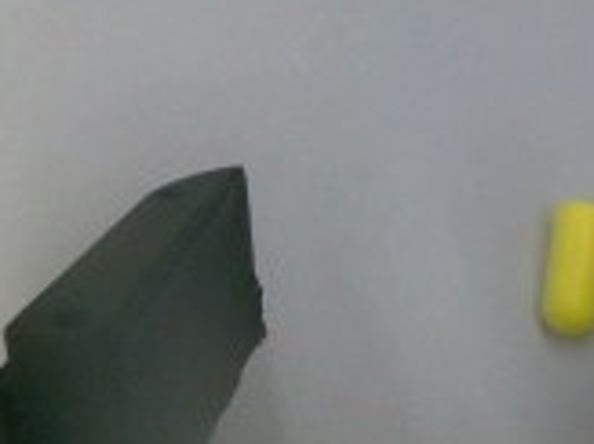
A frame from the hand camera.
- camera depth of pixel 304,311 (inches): 6.4
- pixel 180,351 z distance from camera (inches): 3.3
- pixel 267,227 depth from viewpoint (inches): 6.7
